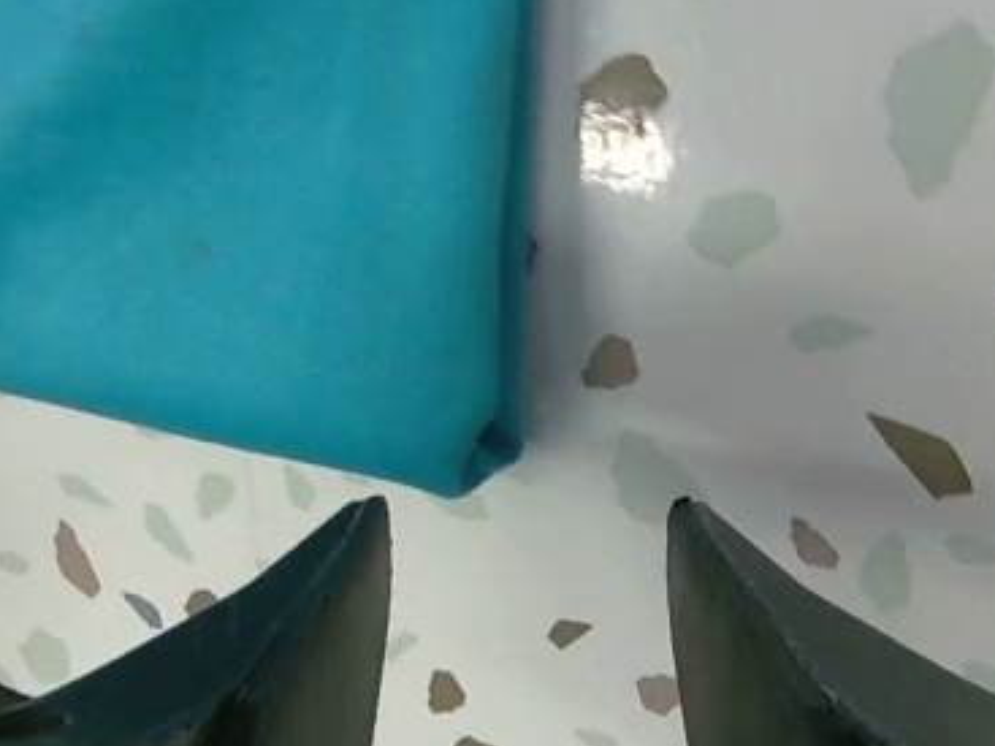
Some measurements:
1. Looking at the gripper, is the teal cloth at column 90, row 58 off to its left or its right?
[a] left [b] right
[a]
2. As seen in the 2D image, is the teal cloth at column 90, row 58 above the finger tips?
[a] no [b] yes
[b]
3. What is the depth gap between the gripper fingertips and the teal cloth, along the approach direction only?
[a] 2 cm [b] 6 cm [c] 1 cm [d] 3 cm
[b]
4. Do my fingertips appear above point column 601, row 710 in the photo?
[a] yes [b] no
[a]
